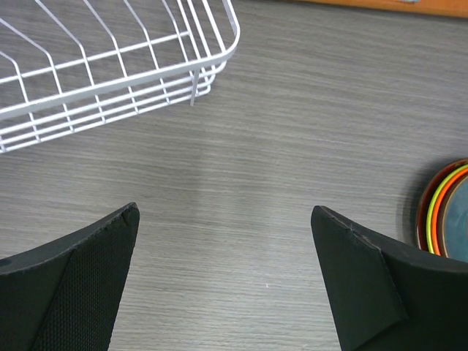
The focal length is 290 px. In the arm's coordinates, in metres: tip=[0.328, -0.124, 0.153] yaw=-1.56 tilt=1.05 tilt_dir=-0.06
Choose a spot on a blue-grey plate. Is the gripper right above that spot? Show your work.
Blue-grey plate: pixel (455, 219)
Where the gripper would land: (212, 218)
Offset right in the image ≈ 0.253 m
Offset up in the image ≈ -0.002 m
Image right, in the arm's axes = (cos(yaw), sin(yaw)) = (cos(-1.56), sin(-1.56)) = (0.011, -1.000)
Image up, in the arm's axes = (-sin(yaw), cos(yaw)) = (1.000, 0.011)
Move = offset right · image right + offset up · image up = 0.253 · (0.011, -1.000) + (-0.002) · (1.000, 0.011) = (0.001, -0.253) m
Goal = tip + move = (0.328, -0.124) + (0.001, -0.253) = (0.329, -0.377) m
Distance to move = √(0.001² + (-0.253)²) = 0.253 m
Lined up (within 0.02 m)? 0.253 ≥ 0.02, so no
